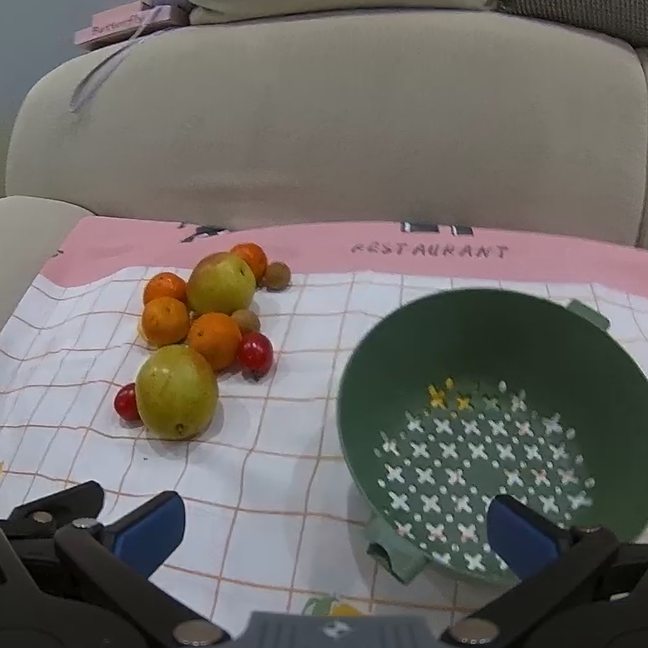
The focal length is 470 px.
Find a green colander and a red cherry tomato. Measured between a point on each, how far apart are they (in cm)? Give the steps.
Green colander: pixel (471, 395), depth ≈ 34.7 cm
Red cherry tomato: pixel (256, 352), depth ≈ 36.9 cm
Offset across the image ≈ 16.9 cm
Depth offset = 36.9 - 34.7 = 2.2 cm
Distance = √(offset across the image² + depth offset²) = √(16.9² + 2.2²) = 17.0 cm
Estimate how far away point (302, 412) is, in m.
0.35
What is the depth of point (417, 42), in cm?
44.4
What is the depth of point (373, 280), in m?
0.45
